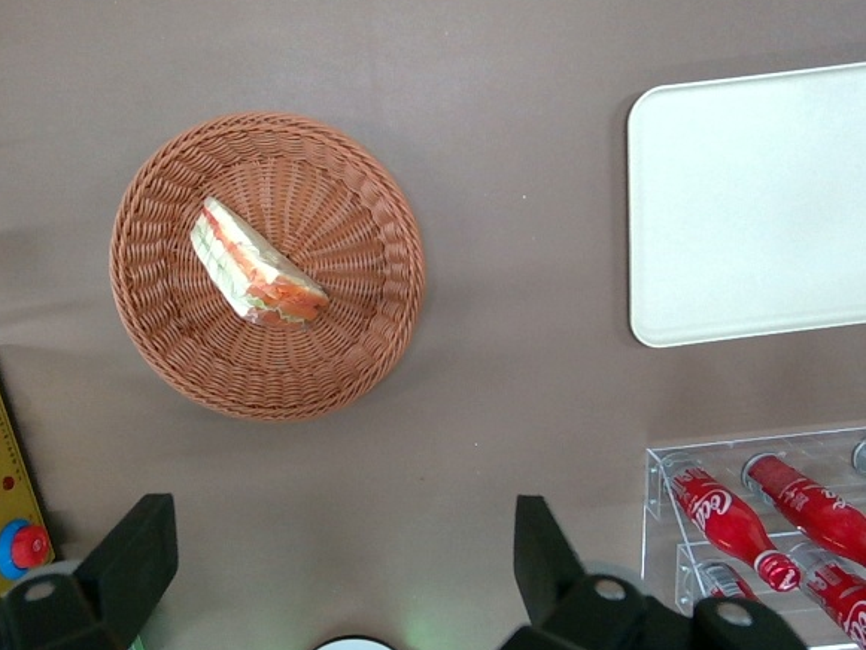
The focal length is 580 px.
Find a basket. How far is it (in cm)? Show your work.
Pixel: (307, 188)
Edge pixels: (111, 266), (424, 266)
Size in pixels = 424 - 111 = 313 px
Real size ≈ 29.0 cm
Depth = focal length × real size / size in pixels = 580 × 29.0 / 313 = 53.7 cm
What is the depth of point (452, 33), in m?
0.542
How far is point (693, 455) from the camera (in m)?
0.659
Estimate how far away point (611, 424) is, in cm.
64.7
